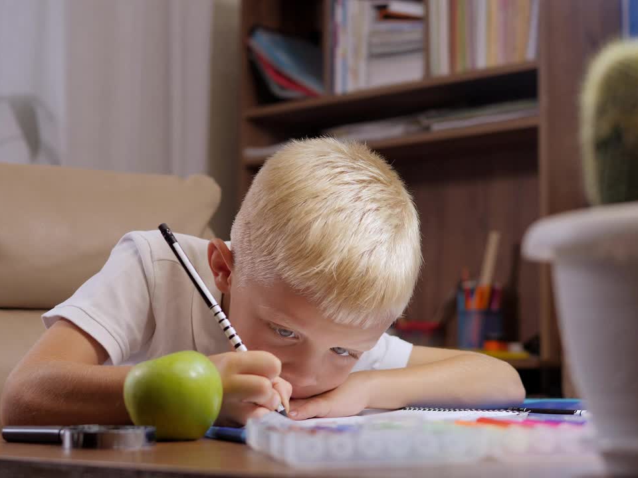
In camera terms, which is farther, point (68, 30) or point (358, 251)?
point (68, 30)

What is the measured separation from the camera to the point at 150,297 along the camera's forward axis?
1.27 m

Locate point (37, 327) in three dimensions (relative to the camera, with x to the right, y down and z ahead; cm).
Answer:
(-50, 16, 148)

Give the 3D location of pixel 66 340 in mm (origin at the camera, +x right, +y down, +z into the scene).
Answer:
(-329, 133, 1076)

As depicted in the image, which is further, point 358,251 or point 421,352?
point 421,352

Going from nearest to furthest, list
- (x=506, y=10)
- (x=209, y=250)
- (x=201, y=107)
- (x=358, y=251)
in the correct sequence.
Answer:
(x=358, y=251) → (x=209, y=250) → (x=506, y=10) → (x=201, y=107)

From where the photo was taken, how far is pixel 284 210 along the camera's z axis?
1.06 meters

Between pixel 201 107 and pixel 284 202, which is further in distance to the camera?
pixel 201 107

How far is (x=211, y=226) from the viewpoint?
276 cm

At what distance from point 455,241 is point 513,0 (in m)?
0.79

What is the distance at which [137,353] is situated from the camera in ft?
4.36

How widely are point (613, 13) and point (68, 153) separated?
65.1 inches

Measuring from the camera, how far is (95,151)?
250 cm

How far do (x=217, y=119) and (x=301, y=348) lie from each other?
2.05 metres

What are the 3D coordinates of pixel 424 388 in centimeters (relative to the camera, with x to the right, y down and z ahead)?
(15, 21, 116)

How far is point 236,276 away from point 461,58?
146 cm

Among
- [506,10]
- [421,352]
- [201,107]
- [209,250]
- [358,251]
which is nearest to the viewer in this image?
[358,251]

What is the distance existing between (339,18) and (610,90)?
7.44 feet

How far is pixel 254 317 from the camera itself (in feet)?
3.39

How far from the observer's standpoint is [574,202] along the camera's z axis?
2231 mm

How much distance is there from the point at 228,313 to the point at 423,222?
5.39 feet

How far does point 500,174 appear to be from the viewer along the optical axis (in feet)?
8.56

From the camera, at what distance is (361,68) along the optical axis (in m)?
2.58
